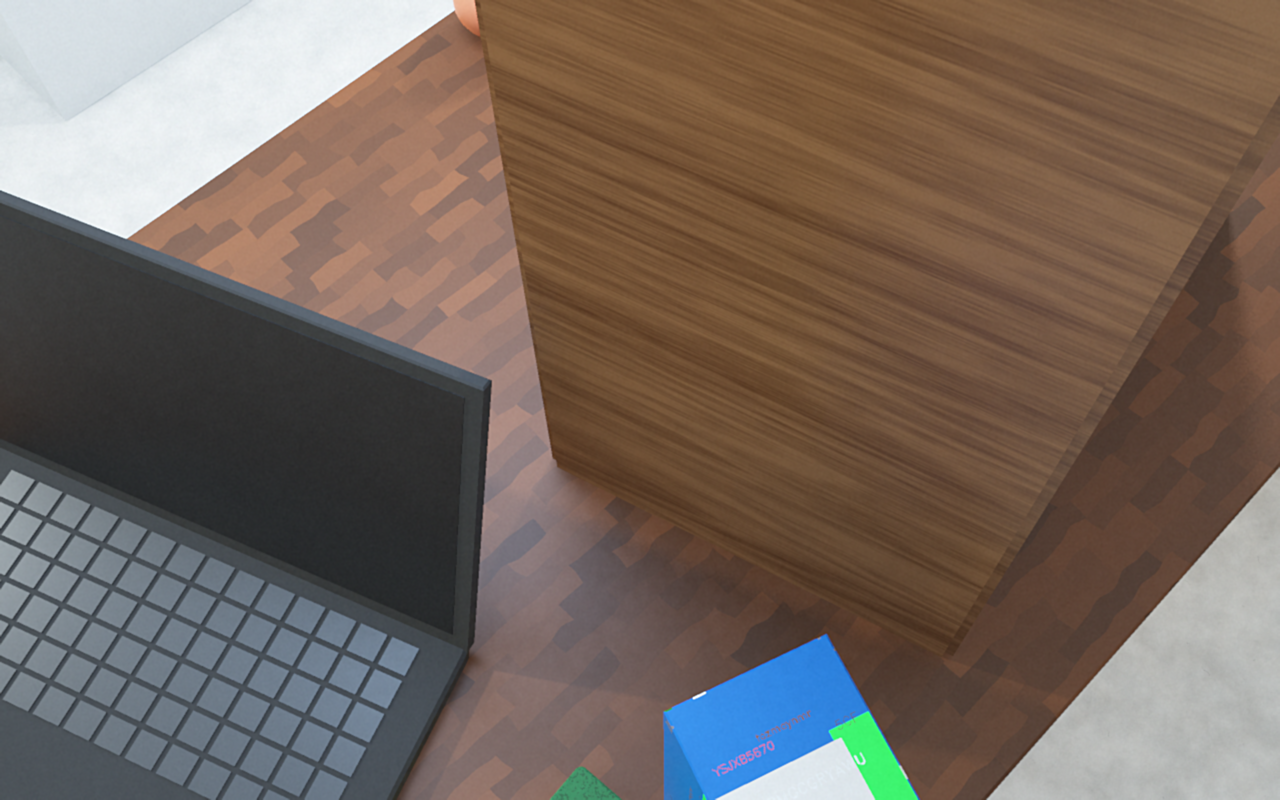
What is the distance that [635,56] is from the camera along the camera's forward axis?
0.432 metres

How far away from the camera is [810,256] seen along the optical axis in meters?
0.474

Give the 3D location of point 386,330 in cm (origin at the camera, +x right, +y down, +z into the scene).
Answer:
(-15.5, -4.2, 81.7)

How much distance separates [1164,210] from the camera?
1.216 feet

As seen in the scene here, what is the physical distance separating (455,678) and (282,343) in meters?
0.207

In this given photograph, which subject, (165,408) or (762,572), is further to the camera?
(762,572)

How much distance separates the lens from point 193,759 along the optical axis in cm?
68.3

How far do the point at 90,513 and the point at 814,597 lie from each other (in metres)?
0.405

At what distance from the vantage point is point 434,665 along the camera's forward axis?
705 mm

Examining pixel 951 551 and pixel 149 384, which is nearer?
pixel 951 551

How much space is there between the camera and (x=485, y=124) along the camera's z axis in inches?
35.09

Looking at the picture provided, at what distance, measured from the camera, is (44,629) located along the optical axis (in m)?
0.718

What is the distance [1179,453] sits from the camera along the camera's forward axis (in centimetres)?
76.9

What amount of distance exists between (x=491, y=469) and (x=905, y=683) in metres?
0.259

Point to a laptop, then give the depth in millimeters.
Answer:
(220, 532), 731 millimeters

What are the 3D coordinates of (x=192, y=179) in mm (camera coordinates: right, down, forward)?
(-621, -306, 1860)

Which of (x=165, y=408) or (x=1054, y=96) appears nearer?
(x=1054, y=96)
